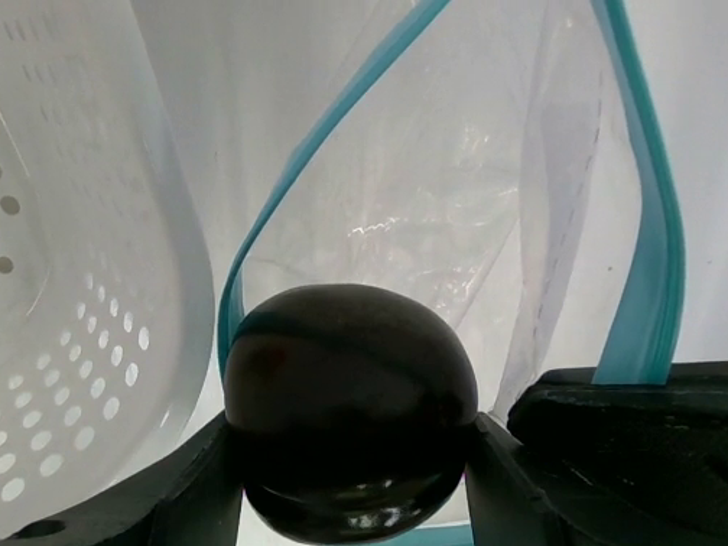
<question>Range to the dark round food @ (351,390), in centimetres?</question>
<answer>11.6</answer>
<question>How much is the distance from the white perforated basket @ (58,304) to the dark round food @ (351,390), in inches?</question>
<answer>5.8</answer>
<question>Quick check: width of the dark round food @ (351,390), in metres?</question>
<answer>0.056</answer>
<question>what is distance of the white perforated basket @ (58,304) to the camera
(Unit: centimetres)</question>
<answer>20.8</answer>
